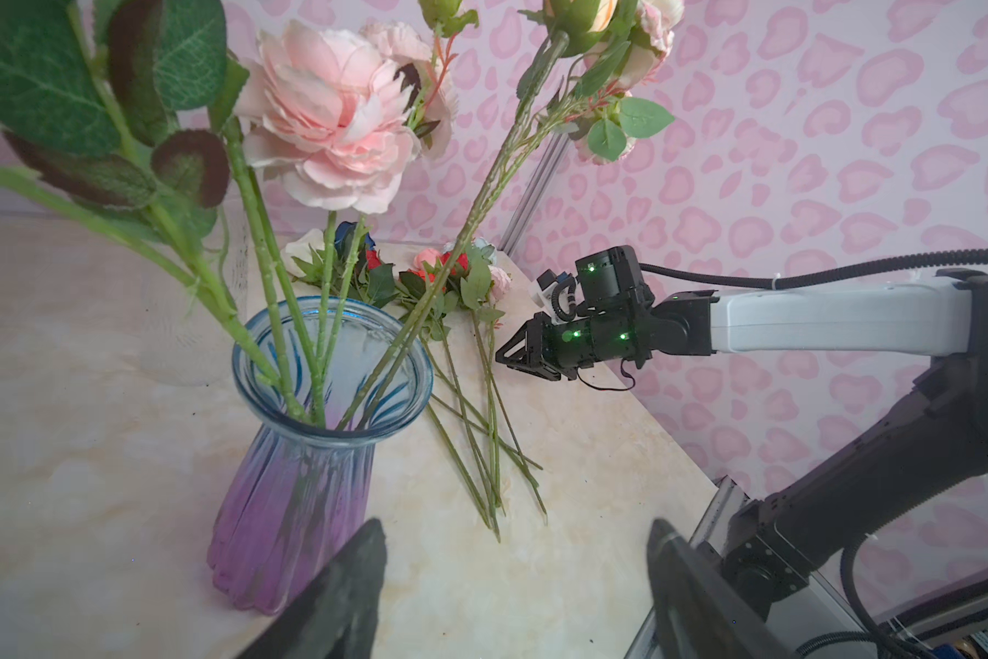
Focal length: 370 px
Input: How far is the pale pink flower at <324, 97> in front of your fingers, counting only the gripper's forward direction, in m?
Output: Around 0.101 meters forward.
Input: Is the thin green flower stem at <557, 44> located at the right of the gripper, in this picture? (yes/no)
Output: Yes
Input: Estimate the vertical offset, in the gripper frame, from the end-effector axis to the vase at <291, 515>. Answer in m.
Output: You'd move 0.125 meters down.
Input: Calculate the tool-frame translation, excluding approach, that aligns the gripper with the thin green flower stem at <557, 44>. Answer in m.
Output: Move 0.030 meters right and 0.131 meters up.
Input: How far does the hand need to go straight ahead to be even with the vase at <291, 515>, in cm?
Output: Close to 10.7 centimeters.
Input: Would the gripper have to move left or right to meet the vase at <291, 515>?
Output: Pretty sure it's left.
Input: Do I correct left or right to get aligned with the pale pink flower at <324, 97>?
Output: The pale pink flower at <324, 97>? left.
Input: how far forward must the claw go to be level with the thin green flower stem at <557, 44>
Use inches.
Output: Something like 8.0 inches.
